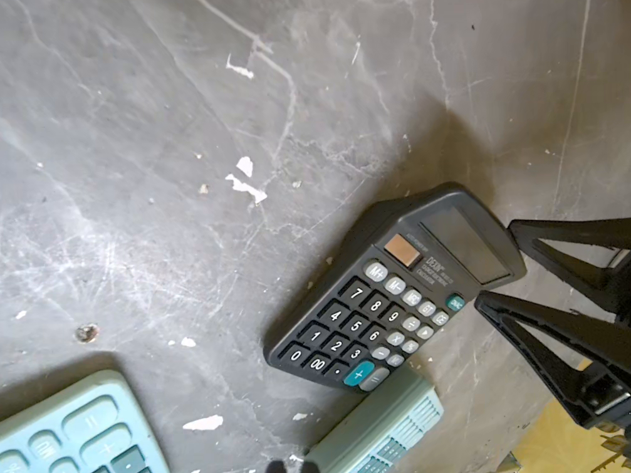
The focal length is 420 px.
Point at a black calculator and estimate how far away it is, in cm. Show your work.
Position in the image: (427, 249)
Opposite edges: (279, 368), (487, 210)
Size in pixels = √((487 - 279)² + (368 - 210)²) = 261 px
Real size ≈ 14.8 cm
Distance = focal length × real size / size in pixels = 420 × 14.8 / 261 = 23.8 cm
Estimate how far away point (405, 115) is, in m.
0.224
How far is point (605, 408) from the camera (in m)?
0.204
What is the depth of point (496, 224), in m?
0.243
